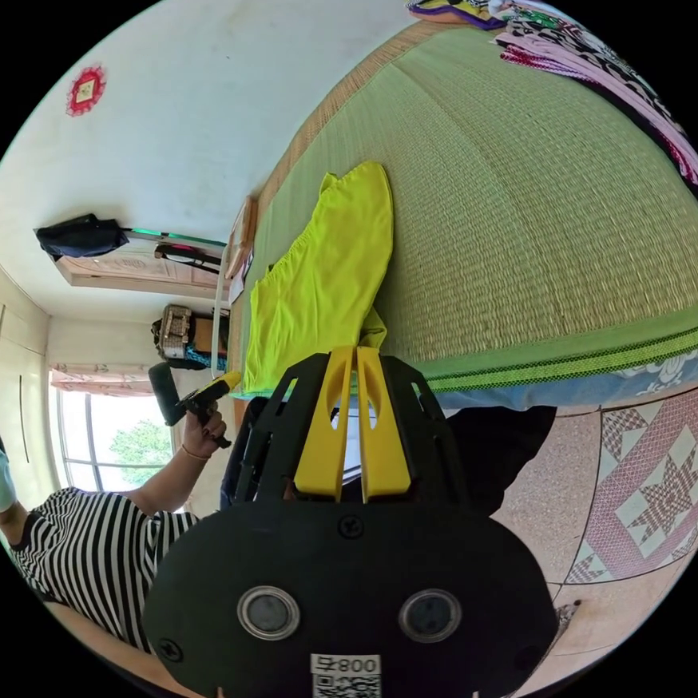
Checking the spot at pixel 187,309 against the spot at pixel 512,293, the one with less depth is the spot at pixel 512,293.
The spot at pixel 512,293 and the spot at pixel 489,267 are 32 millimeters apart.
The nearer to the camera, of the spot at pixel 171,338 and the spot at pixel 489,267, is the spot at pixel 489,267.
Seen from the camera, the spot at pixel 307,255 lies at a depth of 447 millimeters.
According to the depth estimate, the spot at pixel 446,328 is 194 millimeters from the camera.
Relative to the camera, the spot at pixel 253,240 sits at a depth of 939 millimeters.
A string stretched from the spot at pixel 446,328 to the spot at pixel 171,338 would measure 2741 millimeters.
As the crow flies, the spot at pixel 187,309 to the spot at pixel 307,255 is 2462 millimeters.
